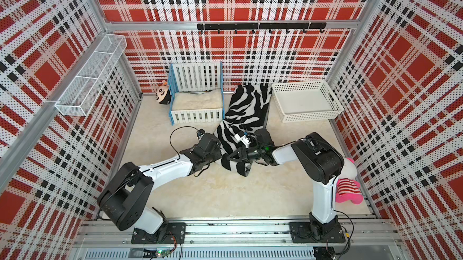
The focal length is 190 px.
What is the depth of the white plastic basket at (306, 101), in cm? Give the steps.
Physical span: about 36.4 cm
Edges: (274, 103), (337, 99)
Apparent span = sqrt((337 - 274)^2 + (103 - 99)^2) = 63 px
Depth = focal length * physical span / apparent span = 190 * 36.4 / 63 = 109.8 cm
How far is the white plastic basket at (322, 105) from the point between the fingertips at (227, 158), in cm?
69.4
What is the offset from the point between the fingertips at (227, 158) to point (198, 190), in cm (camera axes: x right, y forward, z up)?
-13.1, -4.8, -12.8
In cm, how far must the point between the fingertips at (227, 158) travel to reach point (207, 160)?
19.7
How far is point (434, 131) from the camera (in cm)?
61.6
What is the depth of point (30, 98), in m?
0.574
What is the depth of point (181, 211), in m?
0.809
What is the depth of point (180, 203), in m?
0.834
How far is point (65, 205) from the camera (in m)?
0.693
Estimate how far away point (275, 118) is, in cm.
112.0
